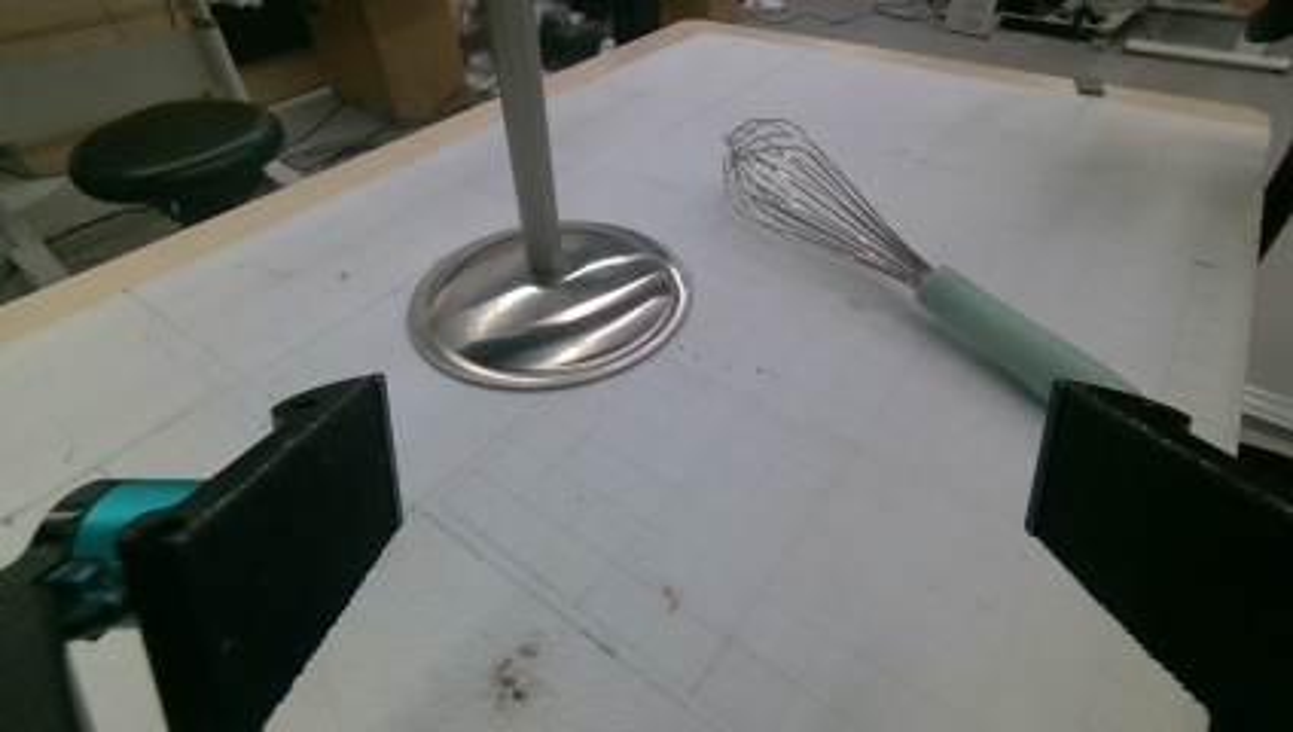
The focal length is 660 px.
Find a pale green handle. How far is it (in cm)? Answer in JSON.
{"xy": [1010, 343], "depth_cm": 28.7}
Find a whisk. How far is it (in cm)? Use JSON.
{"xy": [843, 224], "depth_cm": 39.9}
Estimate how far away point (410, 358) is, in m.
0.32
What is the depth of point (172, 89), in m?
1.83
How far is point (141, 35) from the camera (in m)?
1.74
